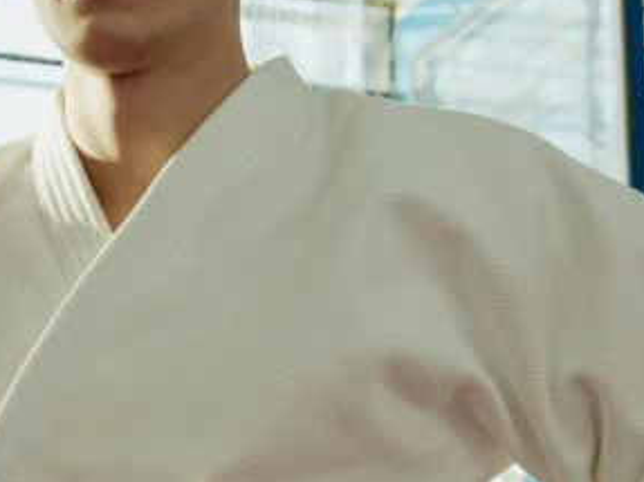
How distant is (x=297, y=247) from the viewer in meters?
1.04

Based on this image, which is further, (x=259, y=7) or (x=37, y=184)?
(x=259, y=7)

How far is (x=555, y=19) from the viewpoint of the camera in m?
5.41

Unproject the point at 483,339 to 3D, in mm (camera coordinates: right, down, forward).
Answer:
(90, 55, 1018)

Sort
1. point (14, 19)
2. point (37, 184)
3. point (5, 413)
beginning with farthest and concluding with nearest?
point (14, 19) > point (37, 184) > point (5, 413)

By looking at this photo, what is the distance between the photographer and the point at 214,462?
3.12 feet

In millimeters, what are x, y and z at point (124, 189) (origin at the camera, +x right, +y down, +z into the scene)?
(-128, -34, 1156)

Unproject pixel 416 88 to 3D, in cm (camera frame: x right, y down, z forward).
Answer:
(34, -56, 663)

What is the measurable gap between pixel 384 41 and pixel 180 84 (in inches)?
290

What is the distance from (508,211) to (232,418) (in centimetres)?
21

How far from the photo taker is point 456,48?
6342mm

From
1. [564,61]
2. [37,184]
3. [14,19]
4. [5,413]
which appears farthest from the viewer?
[14,19]

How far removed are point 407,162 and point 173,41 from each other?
0.18 m

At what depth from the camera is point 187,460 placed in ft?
3.12

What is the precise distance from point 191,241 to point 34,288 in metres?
0.12

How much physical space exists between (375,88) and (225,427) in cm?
748

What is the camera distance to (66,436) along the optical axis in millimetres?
965

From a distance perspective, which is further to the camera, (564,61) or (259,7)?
(259,7)

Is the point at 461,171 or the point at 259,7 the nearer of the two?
the point at 461,171

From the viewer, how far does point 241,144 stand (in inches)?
43.2

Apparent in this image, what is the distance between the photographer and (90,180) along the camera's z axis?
1.17 meters

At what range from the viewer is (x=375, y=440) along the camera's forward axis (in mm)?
984
